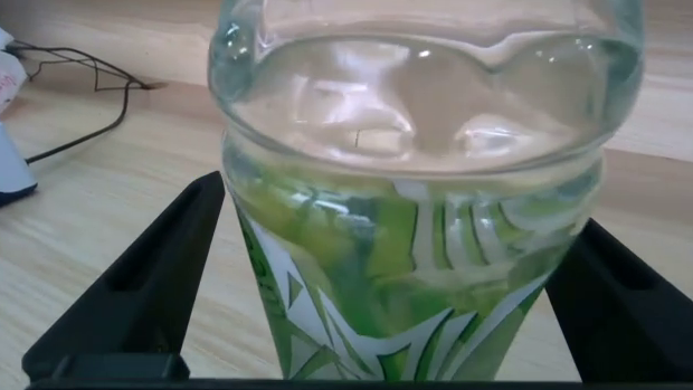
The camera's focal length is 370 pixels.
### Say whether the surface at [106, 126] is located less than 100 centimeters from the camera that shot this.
yes

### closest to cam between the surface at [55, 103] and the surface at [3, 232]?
Pretty sure it's the surface at [3, 232].

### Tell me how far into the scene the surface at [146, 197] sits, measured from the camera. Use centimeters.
Roughly 33.0 centimeters from the viewpoint.

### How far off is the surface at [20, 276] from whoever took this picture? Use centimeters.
Close to 25.0 centimeters.

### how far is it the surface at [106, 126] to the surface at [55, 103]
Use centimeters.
Around 18.1 centimeters, point to point.

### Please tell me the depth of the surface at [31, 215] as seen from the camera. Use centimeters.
31.6 centimeters from the camera.

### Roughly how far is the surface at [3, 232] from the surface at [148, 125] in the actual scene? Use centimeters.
roughly 22.1 centimeters

